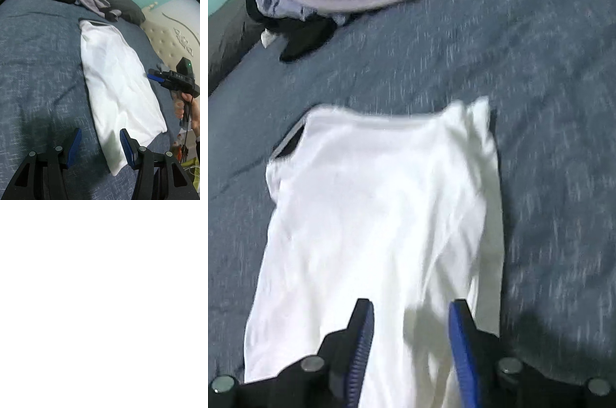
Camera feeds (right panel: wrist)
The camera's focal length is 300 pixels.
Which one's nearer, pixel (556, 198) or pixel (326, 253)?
pixel (556, 198)
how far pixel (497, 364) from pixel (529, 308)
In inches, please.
3.2 inches
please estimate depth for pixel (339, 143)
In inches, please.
9.0 inches
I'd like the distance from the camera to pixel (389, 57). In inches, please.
12.9 inches
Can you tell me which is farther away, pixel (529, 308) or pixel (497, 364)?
pixel (529, 308)
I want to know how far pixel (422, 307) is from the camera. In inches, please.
5.7 inches
